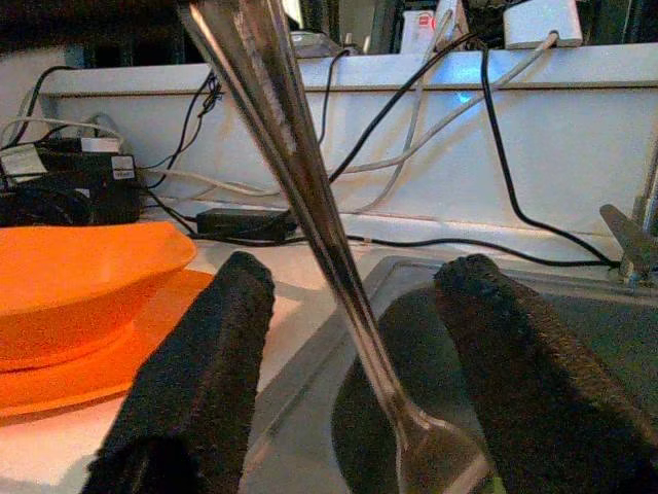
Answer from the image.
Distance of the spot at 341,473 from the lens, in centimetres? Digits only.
18.1
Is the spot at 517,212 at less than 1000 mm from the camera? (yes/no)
yes
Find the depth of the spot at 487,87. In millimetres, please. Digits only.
409
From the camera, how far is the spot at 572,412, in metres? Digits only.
0.060
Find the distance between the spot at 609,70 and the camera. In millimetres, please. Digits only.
410
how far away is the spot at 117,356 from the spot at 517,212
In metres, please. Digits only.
0.390
